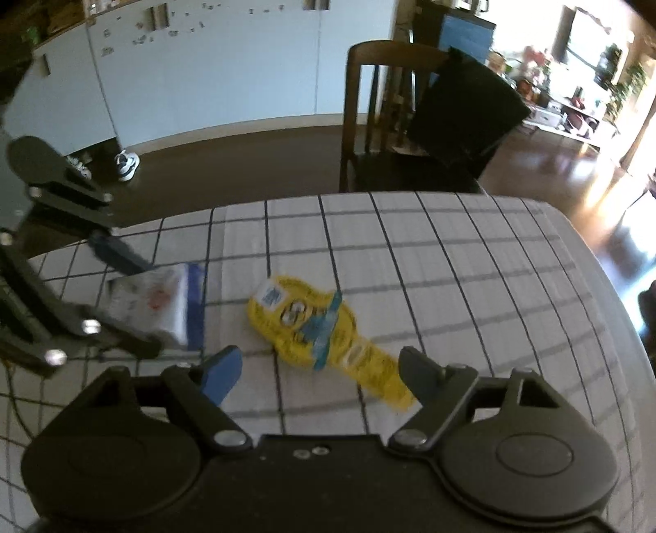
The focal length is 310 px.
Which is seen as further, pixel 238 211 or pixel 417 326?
pixel 238 211

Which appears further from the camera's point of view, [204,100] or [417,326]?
[204,100]

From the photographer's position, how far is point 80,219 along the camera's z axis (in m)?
0.133

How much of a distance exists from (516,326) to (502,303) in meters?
0.023

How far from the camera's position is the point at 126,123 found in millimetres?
1302

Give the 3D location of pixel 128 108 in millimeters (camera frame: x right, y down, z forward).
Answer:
(-1074, -948, 1239)

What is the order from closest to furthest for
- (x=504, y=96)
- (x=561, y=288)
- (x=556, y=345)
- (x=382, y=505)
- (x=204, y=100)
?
(x=382, y=505) → (x=556, y=345) → (x=561, y=288) → (x=504, y=96) → (x=204, y=100)

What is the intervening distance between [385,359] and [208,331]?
113mm

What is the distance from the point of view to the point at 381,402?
169 mm

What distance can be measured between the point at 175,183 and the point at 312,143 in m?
0.754

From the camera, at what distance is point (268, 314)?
0.613 ft

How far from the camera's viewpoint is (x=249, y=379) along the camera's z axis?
0.566 ft

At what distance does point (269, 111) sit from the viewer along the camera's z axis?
1.518 m

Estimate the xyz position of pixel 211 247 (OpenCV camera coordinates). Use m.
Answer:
(-0.086, -0.025, 0.226)

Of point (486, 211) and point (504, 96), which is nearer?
point (486, 211)

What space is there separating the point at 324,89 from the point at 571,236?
1.622 m

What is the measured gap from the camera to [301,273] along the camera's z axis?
0.710ft

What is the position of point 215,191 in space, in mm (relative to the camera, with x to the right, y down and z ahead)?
(-485, -401, 1298)

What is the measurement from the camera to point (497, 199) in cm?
28.3

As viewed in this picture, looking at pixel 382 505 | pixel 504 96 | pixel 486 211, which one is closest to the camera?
pixel 382 505

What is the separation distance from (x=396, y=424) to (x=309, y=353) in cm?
6.8

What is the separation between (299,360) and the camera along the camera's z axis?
0.172 m

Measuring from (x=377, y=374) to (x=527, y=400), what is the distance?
105mm
